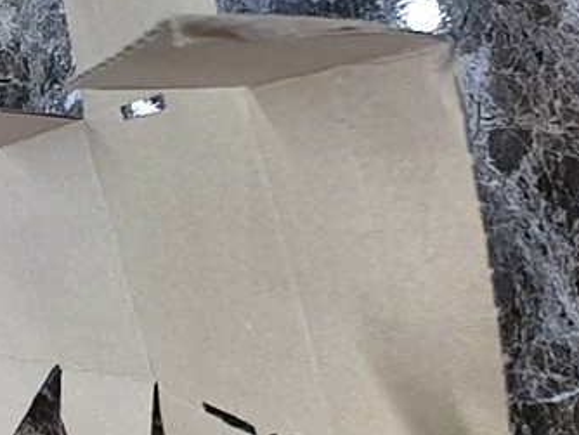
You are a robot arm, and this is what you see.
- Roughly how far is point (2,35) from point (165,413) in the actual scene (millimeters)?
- roughly 235 mm
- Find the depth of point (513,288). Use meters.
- roughly 0.195 m
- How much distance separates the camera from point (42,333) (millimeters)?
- roughly 260 mm
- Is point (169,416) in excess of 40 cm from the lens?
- no
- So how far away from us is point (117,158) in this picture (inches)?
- roughly 7.8 in
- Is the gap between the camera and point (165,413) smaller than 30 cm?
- yes
